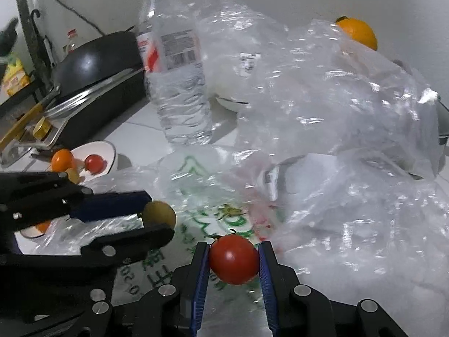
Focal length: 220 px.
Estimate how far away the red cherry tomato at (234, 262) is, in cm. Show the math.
Real span ≈ 2.8 cm
Opposite edges: (224, 235), (243, 284)
Span in the image = √((243 − 224)² + (284 − 235)²) = 53 px
Depth = focal length × real span ÷ span in the image = 220 × 2.8 ÷ 53 = 11.6 cm
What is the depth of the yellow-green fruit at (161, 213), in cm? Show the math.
Real span ≈ 2.5 cm
Opposite edges: (141, 212), (176, 215)
Span in the image = √((176 − 141)² + (215 − 212)²) = 35 px
Depth = focal length × real span ÷ span in the image = 220 × 2.5 ÷ 35 = 15.7 cm
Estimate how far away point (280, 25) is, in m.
0.23
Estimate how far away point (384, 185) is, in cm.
10.7
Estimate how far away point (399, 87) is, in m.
0.09
